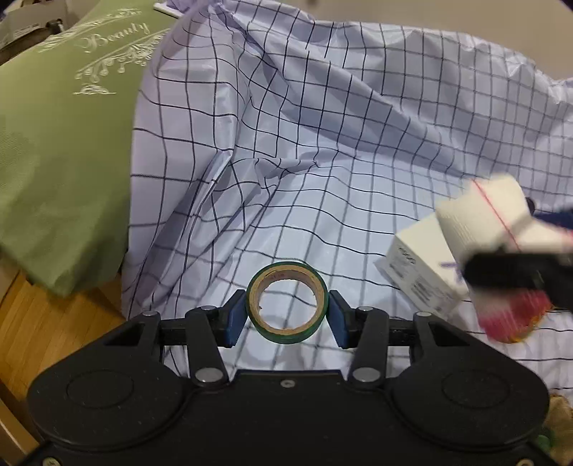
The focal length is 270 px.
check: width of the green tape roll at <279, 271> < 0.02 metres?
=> nope
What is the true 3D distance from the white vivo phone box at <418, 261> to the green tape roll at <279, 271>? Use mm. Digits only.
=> 145
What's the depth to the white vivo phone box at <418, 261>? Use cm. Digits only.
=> 22.3
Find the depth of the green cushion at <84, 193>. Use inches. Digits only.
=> 5.9
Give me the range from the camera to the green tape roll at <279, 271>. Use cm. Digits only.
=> 14.7
